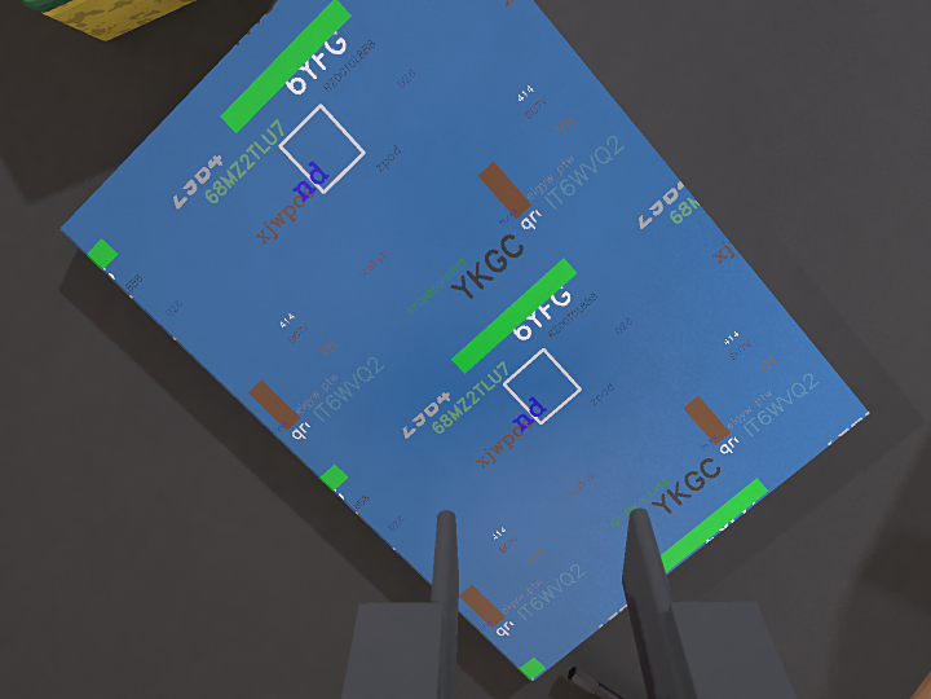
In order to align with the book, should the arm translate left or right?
Left
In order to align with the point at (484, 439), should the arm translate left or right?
Left
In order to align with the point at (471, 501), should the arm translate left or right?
Left
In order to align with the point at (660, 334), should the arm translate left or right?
Right
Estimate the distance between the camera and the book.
19.3cm
